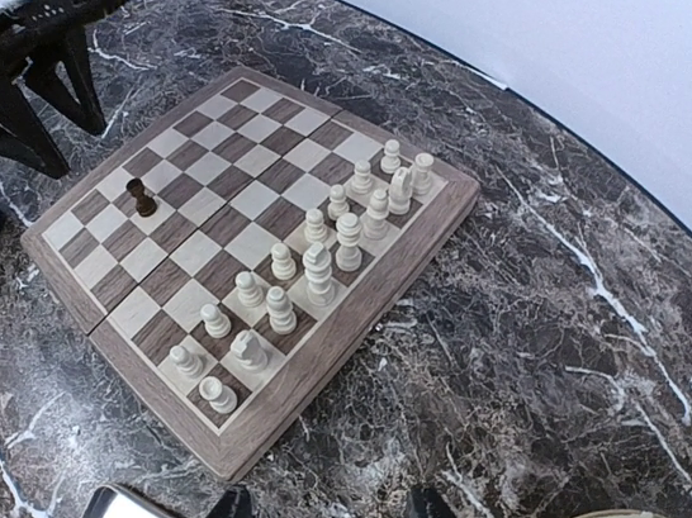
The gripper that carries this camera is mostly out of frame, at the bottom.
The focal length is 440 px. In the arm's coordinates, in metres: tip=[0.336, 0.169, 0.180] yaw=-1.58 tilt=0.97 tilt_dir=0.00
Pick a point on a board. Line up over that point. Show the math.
Board: pixel (233, 166)
Where the gripper would land: (333, 509)
Offset right in the image ≈ -0.080 m
Offset up in the image ≈ 0.254 m
Image right, in the arm's axes = (cos(yaw), sin(yaw)) = (cos(-1.58), sin(-1.58)) = (-0.009, -1.000)
Image up, in the arm's axes = (-sin(yaw), cos(yaw)) = (1.000, -0.009)
Move = offset right · image right + offset up · image up = -0.080 · (-0.009, -1.000) + 0.254 · (1.000, -0.009) = (0.255, 0.078) m
Target = tip + move = (0.336, 0.169) + (0.255, 0.078) = (0.591, 0.247) m
Length of the move = √(0.255² + 0.078²) = 0.267 m
Lined up before moving (within 0.02 m)? 0.267 ≥ 0.02, so no
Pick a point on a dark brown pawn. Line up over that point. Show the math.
Dark brown pawn: pixel (146, 207)
Where the gripper would land: (333, 509)
Offset right in the image ≈ -0.148 m
Offset up in the image ≈ 0.213 m
Image right, in the arm's axes = (cos(yaw), sin(yaw)) = (cos(-1.58), sin(-1.58)) = (-0.009, -1.000)
Image up, in the arm's axes = (-sin(yaw), cos(yaw)) = (1.000, -0.009)
Move = offset right · image right + offset up · image up = -0.148 · (-0.009, -1.000) + 0.213 · (1.000, -0.009) = (0.214, 0.146) m
Target = tip + move = (0.336, 0.169) + (0.214, 0.146) = (0.550, 0.315) m
Length of the move = √(0.214² + 0.146²) = 0.259 m
Lined up before moving (within 0.02 m)? 0.259 ≥ 0.02, so no
